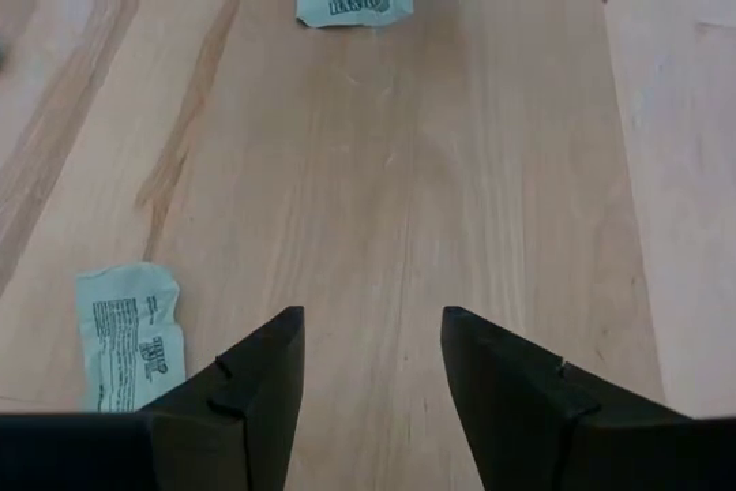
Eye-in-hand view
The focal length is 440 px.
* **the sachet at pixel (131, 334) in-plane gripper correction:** left 78 mm / down 24 mm
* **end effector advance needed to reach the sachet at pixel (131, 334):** 32 mm
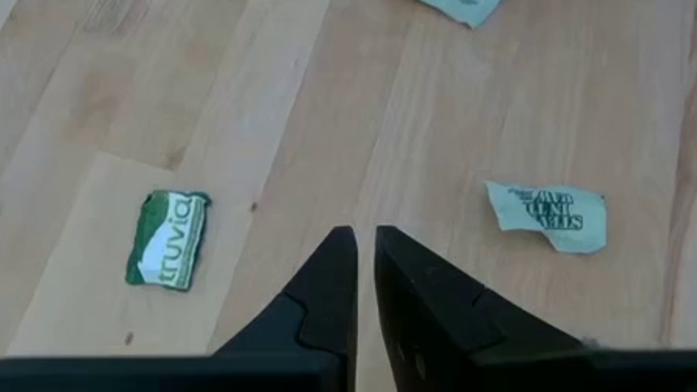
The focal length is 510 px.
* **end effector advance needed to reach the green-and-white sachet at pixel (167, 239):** 113 mm
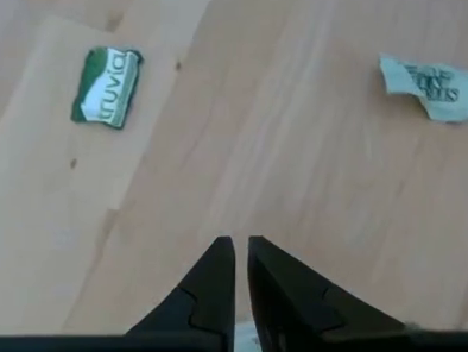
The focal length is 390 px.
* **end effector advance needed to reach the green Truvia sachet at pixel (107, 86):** 127 mm
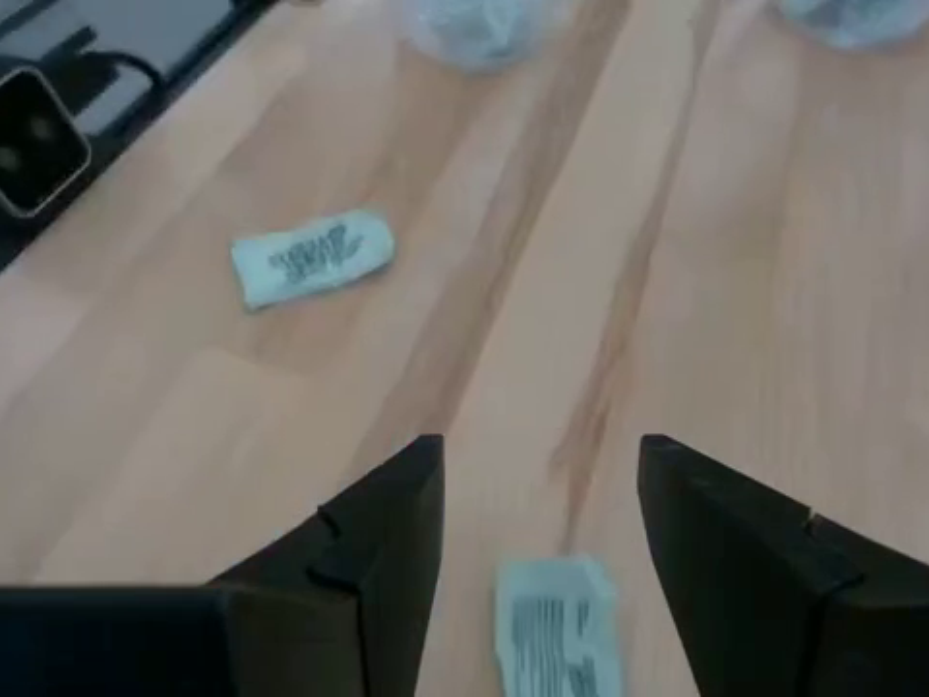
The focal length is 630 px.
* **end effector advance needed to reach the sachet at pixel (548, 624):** 35 mm
